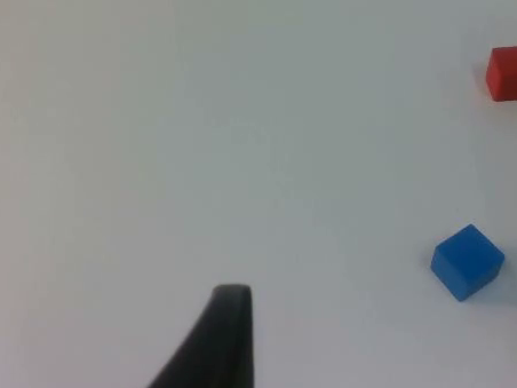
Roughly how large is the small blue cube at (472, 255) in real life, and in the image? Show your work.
Physical size: about 3.8 cm
Edges: (442, 282), (489, 241)
Size in the image = sqrt((489 - 442)^2 + (282 - 241)^2) = 62 px
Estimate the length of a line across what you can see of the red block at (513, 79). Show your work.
Physical size: about 3.9 cm
Edges: (511, 47), (515, 100)
Size in the image = sqrt((515 - 511)^2 + (100 - 47)^2) = 53 px
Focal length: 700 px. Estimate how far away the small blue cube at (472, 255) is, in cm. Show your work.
Depth = focal length * physical size / size in the image = 700 * 3.8 / 62 = 42.9 cm
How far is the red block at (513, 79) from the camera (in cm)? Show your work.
Depth = focal length * physical size / size in the image = 700 * 3.9 / 53 = 51.5 cm
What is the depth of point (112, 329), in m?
0.428
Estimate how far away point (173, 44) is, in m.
0.590
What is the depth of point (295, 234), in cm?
46.3
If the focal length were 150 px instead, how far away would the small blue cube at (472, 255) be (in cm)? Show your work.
Depth = focal length * physical size / size in the image = 150 * 3.8 / 62 = 9.2 cm
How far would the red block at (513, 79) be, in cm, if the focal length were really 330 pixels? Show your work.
Depth = focal length * physical size / size in the image = 330 * 3.9 / 53 = 24.3 cm
